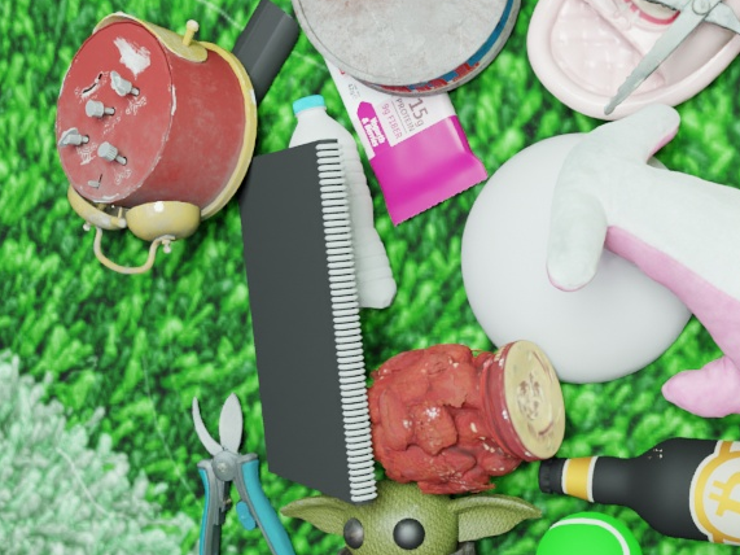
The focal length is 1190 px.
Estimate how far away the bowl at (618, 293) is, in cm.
69.7
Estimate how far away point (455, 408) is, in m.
0.660
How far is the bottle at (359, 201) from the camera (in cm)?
74.2
